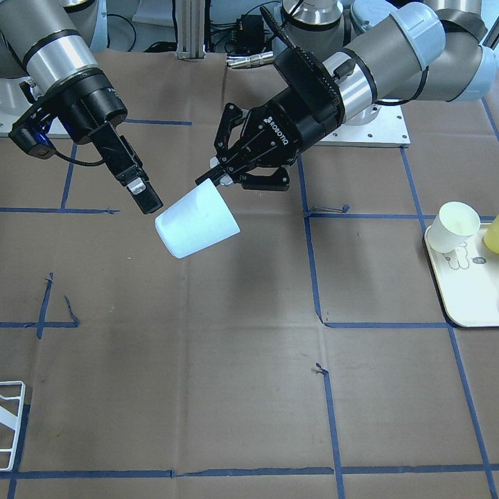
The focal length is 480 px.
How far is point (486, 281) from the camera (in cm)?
92.4
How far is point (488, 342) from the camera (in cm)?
86.4
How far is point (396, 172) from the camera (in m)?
1.05
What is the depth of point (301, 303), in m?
0.88
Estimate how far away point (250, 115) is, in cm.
58.6
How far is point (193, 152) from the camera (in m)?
1.04
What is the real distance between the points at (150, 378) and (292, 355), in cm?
24.4
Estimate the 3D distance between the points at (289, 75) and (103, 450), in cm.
60.1
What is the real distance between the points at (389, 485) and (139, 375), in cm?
42.6
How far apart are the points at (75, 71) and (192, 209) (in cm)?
20.2
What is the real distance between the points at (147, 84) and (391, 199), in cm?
62.0
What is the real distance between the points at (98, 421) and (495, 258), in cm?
79.5
